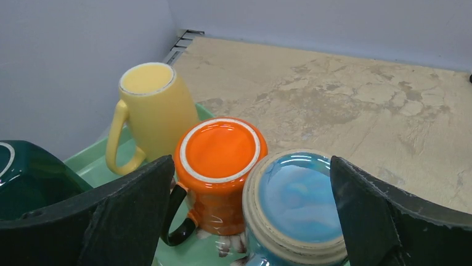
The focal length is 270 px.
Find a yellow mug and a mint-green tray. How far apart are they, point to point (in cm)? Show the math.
Yellow mug: at (154, 105), depth ~ 25.6 cm
Mint-green tray: at (196, 252), depth ~ 25.0 cm
Offset across the image ~ 14.5 cm
Depth offset = 25.6 - 25.0 = 0.6 cm
Total distance = sqrt(offset across the image**2 + depth offset**2) = sqrt(14.5**2 + 0.6**2) = 14.5 cm
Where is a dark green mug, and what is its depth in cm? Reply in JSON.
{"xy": [39, 181], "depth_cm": 19.8}
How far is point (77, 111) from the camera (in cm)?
36.3
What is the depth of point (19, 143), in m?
0.202
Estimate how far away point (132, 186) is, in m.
0.101
